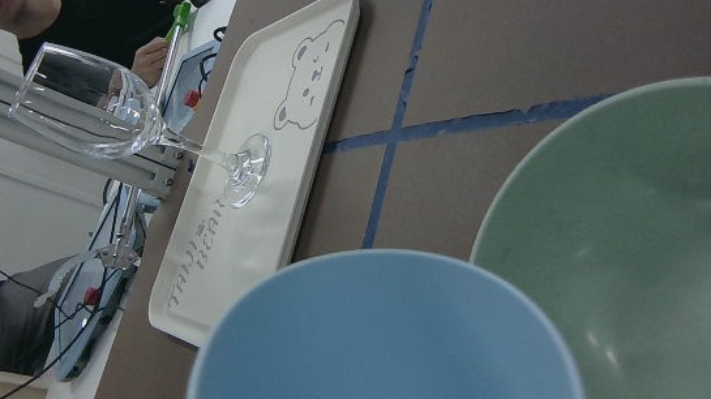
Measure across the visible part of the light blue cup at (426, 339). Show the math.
Actual size ≈ 9.1 cm
Edges: (209, 339), (561, 339)
Size in pixels = 561 - 209 = 352 px
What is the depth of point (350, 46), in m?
0.487
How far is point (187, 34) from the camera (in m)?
1.309
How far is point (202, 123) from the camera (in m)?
0.710
